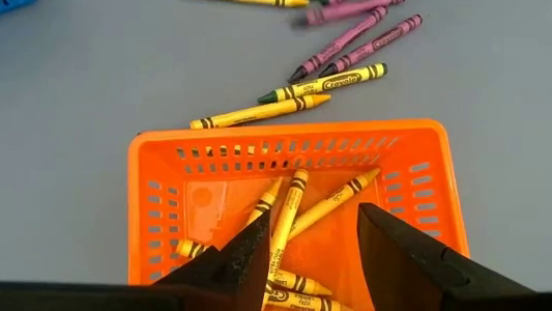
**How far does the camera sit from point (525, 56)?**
25.6 cm.

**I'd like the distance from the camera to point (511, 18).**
26.2 cm.

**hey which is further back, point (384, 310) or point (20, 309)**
Point (384, 310).

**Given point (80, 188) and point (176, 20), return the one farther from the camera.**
Point (176, 20).

